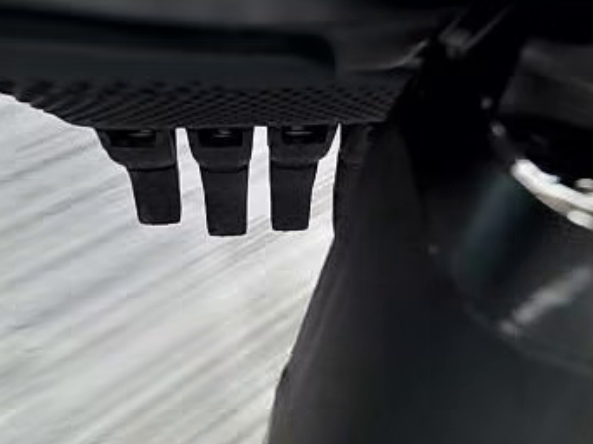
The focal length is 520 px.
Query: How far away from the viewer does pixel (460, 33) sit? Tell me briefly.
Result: Looking through the camera, pixel (460, 33) is about 6.6 centimeters away.
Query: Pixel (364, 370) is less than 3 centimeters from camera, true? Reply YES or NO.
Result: NO
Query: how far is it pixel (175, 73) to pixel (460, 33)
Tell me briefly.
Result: distance from pixel (175, 73) to pixel (460, 33) is roughly 3.8 centimeters
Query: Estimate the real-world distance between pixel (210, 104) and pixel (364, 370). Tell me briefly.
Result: Between pixel (210, 104) and pixel (364, 370), the distance is 4.8 centimeters.
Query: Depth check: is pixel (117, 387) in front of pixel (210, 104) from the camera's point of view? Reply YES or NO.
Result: NO
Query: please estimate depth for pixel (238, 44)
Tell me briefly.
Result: The distance between the lens and pixel (238, 44) is 6.5 centimeters.
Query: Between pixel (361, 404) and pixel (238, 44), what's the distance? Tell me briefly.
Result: A string stretched from pixel (361, 404) to pixel (238, 44) would measure 5.1 centimeters.
